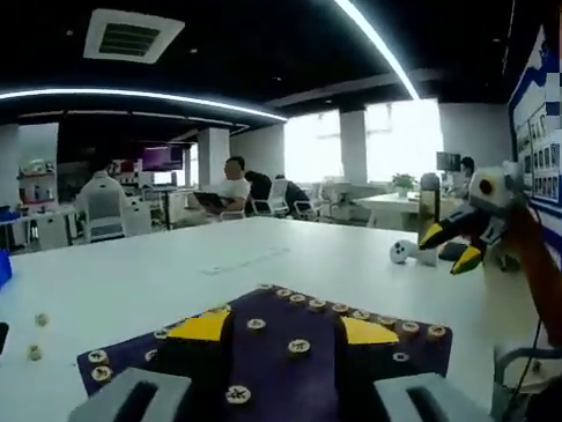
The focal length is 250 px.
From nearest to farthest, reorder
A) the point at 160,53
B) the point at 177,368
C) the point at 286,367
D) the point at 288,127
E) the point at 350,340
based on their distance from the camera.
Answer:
the point at 177,368
the point at 350,340
the point at 286,367
the point at 160,53
the point at 288,127

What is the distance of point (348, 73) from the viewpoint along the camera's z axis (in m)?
3.567

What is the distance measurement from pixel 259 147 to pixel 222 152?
1.073 meters

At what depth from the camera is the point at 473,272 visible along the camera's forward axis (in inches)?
17.71

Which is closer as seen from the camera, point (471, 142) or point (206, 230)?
point (206, 230)

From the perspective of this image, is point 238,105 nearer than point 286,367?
No

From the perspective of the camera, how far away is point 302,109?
5.400 meters

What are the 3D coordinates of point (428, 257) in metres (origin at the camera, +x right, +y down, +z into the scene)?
(0.381, 0.120, 0.541)

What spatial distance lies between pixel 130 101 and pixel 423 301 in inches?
204.06

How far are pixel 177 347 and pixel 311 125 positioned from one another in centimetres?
592.0

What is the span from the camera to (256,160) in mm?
6684

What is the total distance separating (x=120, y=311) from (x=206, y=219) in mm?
2207

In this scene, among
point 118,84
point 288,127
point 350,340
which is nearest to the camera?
point 350,340

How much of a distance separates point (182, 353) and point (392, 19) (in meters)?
3.106

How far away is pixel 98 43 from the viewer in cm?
144.5

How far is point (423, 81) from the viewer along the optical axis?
11.096ft

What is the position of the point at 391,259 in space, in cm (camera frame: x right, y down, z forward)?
(29.5, 13.0, 59.7)

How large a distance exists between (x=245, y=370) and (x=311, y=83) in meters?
4.629

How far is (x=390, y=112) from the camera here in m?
4.410

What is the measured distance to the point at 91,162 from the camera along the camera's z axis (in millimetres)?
4223

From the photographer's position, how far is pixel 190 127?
20.531 ft

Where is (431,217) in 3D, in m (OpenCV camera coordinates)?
(0.471, 0.023, 0.659)

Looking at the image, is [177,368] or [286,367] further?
[286,367]
